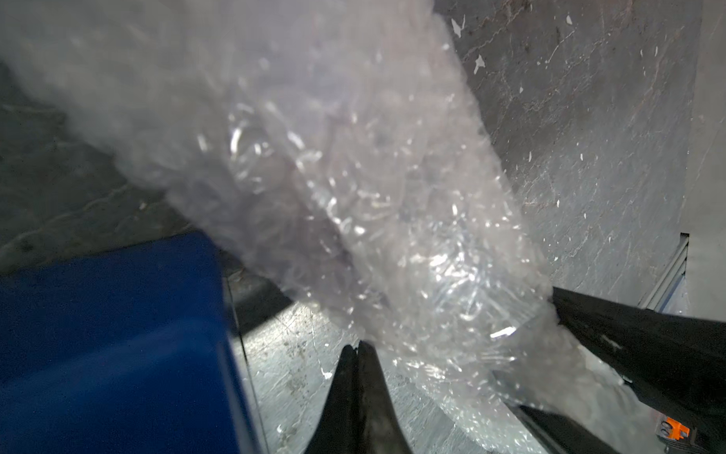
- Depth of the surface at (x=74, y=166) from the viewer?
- Its depth is about 7.1 cm.
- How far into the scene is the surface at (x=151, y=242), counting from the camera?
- 8.3 cm or so.
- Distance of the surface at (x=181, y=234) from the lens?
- That's 8.7 cm.
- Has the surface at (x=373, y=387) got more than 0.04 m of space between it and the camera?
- Yes.
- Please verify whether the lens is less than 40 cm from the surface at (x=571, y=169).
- Yes.
